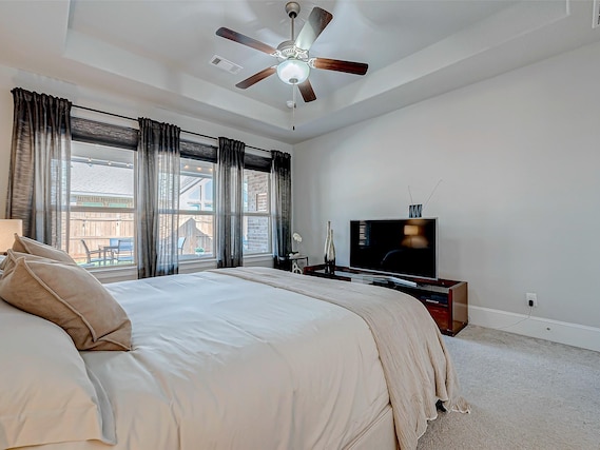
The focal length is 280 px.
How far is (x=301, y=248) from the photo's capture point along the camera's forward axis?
17.3 ft

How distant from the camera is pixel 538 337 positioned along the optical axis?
2.71 metres

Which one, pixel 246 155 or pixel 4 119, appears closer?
pixel 4 119

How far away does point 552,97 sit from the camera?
2.69 m

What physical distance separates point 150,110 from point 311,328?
12.3 ft

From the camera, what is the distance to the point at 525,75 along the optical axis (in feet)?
9.29

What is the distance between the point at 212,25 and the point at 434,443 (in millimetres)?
3592

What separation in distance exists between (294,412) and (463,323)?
112 inches

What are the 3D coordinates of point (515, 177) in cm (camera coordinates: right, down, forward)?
(228, -50, 290)

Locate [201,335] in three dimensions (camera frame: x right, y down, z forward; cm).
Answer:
(-37, 42, 110)

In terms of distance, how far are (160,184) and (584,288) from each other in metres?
4.69

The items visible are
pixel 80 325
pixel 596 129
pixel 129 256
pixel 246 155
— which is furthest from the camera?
pixel 246 155

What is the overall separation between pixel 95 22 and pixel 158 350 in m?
3.13

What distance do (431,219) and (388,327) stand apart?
6.89ft

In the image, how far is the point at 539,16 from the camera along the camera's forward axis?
2258 millimetres

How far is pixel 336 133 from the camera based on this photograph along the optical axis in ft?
15.3

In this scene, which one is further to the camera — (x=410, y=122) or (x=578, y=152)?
(x=410, y=122)

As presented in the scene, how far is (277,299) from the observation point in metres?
1.59

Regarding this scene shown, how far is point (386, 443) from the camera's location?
1233 mm

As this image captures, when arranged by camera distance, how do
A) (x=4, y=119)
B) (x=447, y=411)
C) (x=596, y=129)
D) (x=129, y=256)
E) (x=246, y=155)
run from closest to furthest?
(x=447, y=411), (x=596, y=129), (x=4, y=119), (x=129, y=256), (x=246, y=155)

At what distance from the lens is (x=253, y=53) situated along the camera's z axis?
10.1 feet

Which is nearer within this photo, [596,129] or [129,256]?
[596,129]

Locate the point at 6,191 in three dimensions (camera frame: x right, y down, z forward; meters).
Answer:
(-2.85, -0.33, 2.91)
